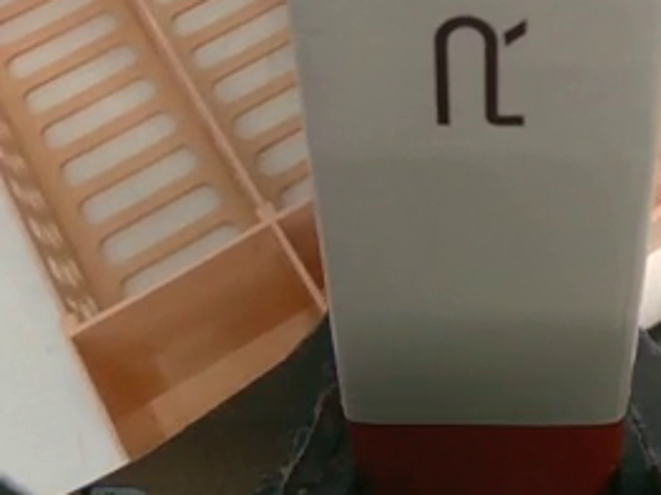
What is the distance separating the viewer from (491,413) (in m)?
0.09

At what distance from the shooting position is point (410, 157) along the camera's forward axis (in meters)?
0.07

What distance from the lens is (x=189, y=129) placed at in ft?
1.72

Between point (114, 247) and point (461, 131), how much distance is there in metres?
0.45

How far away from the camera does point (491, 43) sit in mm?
66

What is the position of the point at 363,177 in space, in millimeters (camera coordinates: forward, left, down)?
(74, -2, -5)

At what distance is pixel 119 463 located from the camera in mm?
481

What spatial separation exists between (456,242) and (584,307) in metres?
0.01

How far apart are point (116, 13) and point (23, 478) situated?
0.22m

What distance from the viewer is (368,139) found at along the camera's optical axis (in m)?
0.07

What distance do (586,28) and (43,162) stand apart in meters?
0.48

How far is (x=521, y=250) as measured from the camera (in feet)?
0.25

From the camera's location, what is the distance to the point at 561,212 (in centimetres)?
7.4

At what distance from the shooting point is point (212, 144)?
50.0cm

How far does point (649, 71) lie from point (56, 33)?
0.52 m

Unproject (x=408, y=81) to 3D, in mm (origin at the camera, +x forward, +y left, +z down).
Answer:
(68, -5, -10)

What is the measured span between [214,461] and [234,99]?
1.488 feet

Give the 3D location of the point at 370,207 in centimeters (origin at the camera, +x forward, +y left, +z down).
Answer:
(7.6, -0.3, -0.3)
